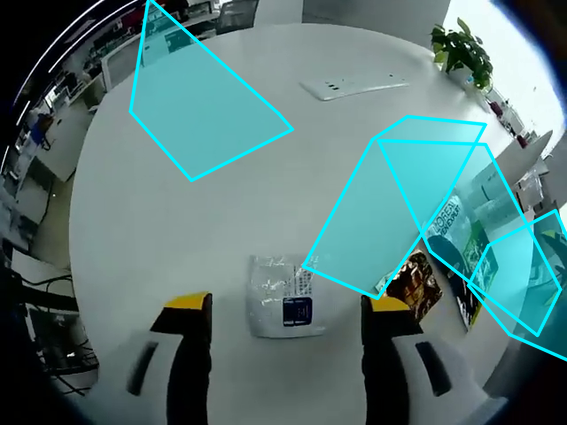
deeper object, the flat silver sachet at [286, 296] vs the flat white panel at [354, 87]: The flat white panel.
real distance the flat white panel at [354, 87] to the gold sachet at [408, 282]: 287 mm.
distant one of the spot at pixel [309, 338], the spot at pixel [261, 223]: The spot at pixel [261, 223].
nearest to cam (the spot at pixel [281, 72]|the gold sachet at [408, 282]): The gold sachet at [408, 282].
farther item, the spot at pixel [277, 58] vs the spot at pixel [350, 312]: The spot at pixel [277, 58].
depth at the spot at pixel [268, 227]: 151 mm.
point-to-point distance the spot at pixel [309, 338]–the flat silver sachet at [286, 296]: 39 mm.
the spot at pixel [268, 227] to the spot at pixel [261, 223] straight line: 7 mm.
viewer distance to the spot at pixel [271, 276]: 136 mm.
